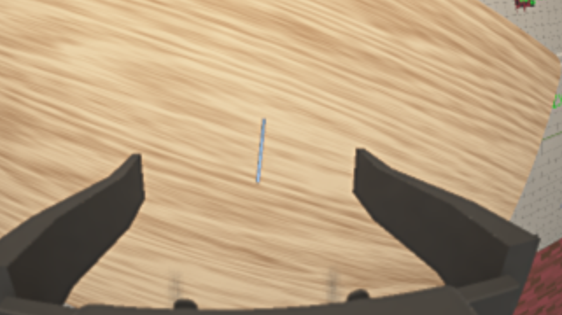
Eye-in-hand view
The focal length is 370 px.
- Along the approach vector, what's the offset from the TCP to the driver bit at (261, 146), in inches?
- 4.3in
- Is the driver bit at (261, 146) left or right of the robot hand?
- right
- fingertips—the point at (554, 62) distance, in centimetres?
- 34.9cm
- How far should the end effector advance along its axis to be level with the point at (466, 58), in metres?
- 0.119m
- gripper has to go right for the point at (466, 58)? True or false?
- true
